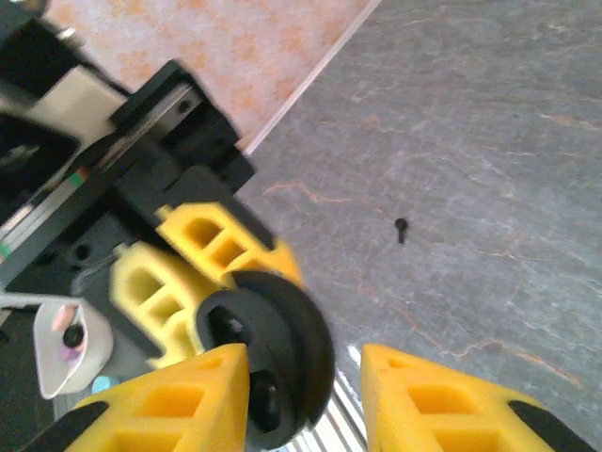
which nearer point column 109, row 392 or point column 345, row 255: point column 109, row 392
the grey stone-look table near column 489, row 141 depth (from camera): 44.5cm
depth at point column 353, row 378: 44.8cm
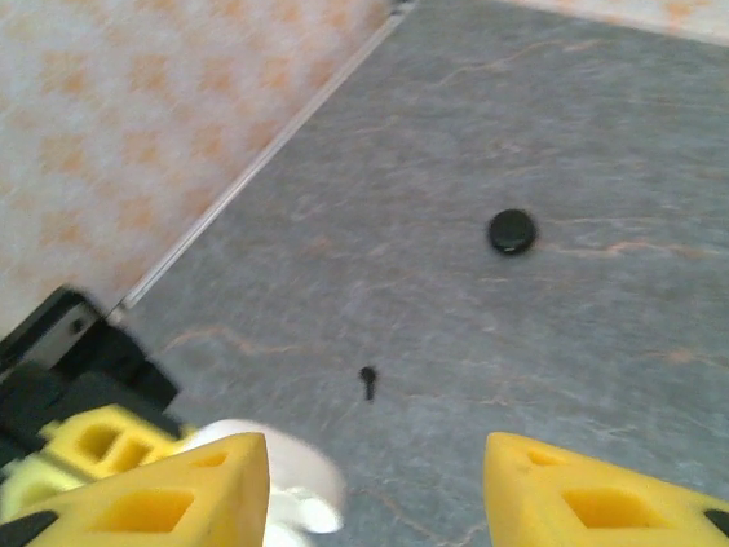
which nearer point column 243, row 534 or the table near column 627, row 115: point column 243, row 534
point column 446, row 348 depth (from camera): 48.5cm
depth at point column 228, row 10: 66.1cm
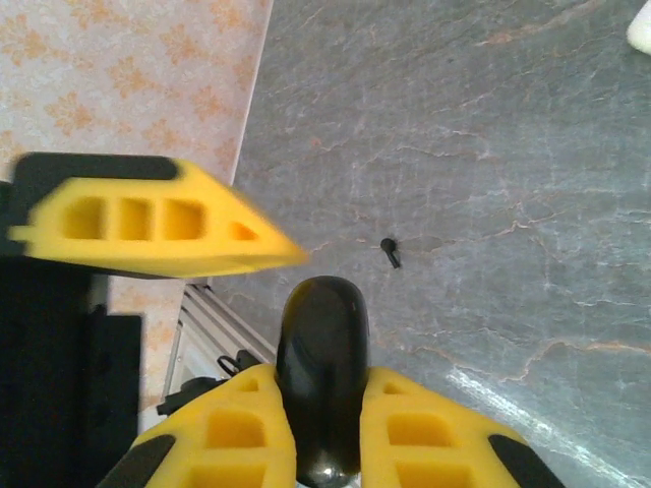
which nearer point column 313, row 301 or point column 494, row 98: point column 313, row 301
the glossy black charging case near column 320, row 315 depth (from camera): 8.4cm
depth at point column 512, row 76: 33.1cm
